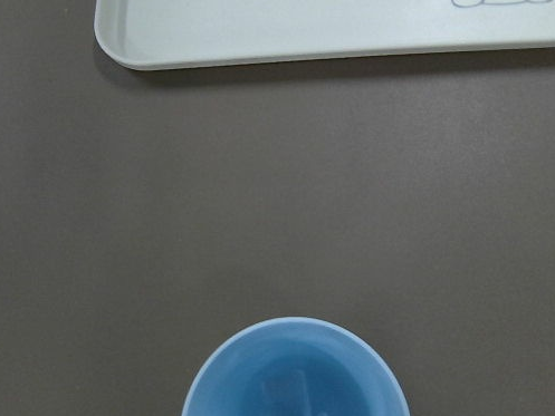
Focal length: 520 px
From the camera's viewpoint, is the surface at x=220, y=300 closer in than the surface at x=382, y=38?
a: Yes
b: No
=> a
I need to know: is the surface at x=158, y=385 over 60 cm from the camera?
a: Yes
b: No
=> b
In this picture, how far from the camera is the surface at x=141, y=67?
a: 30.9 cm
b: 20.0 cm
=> a
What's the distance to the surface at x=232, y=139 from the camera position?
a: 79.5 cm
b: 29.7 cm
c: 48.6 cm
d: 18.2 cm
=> b
